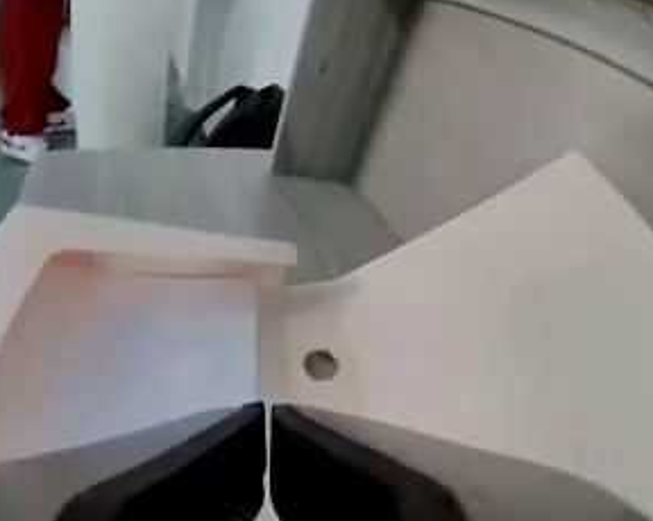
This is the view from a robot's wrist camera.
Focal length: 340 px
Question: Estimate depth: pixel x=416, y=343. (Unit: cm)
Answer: 27.5 cm

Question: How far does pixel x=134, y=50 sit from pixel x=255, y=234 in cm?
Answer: 81.2 cm

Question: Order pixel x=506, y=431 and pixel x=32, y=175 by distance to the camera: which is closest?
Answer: pixel x=506, y=431

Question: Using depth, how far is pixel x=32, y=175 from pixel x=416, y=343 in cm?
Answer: 45.6 cm

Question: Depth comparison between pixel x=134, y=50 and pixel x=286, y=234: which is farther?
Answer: pixel x=134, y=50

